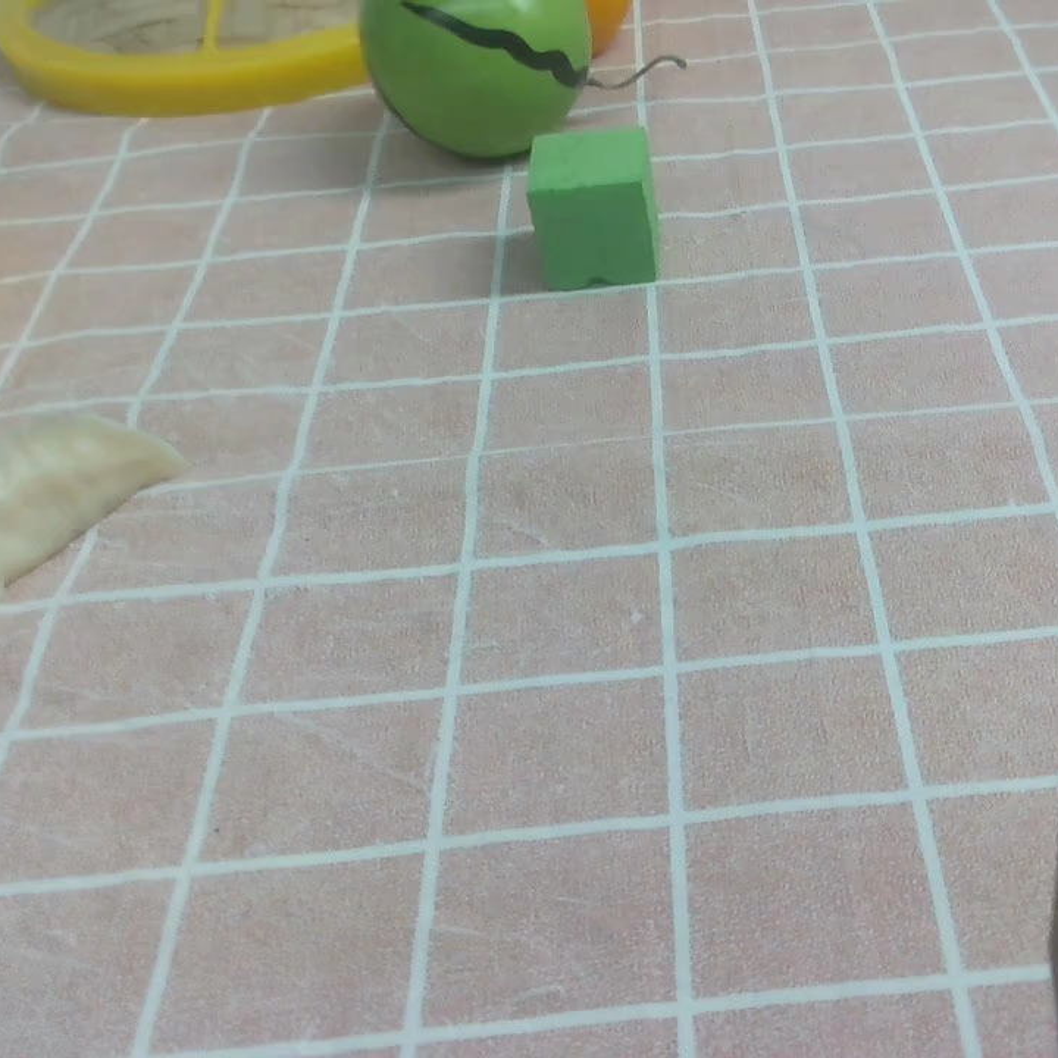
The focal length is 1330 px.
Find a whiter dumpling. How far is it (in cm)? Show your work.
Pixel: (71, 465)
Opposite edges: (7, 432), (81, 533)
Size in pixels = √((81 - 7)² + (533 - 432)²) = 125 px
True size ≈ 3.0 cm
Depth = focal length · true size / size in pixels = 1330 · 3.0 / 125 = 31.9 cm
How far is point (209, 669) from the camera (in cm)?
30.2
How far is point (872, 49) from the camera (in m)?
0.502
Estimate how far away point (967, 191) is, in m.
0.423
